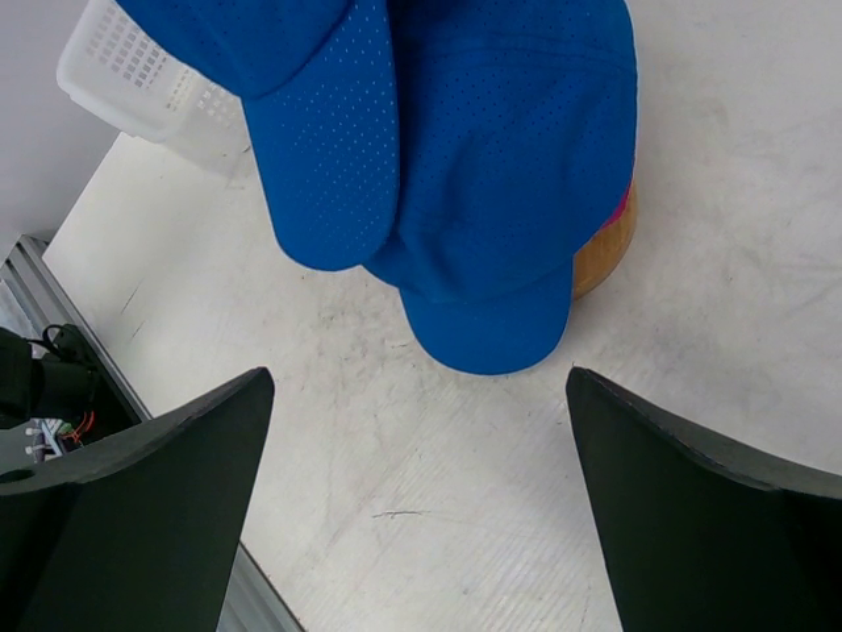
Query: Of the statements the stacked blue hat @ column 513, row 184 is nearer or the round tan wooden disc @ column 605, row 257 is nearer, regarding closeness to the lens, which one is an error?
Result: the round tan wooden disc is nearer
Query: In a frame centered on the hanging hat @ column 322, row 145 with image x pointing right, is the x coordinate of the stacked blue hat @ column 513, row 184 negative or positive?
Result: positive
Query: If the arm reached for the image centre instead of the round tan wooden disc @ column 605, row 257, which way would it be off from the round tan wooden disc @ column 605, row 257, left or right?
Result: left
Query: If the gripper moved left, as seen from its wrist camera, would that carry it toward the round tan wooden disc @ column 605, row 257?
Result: no
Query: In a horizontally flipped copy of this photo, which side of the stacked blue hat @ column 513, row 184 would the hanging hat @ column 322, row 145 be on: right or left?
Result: right
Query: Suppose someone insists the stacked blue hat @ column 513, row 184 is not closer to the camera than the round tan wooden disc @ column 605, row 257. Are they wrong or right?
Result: wrong
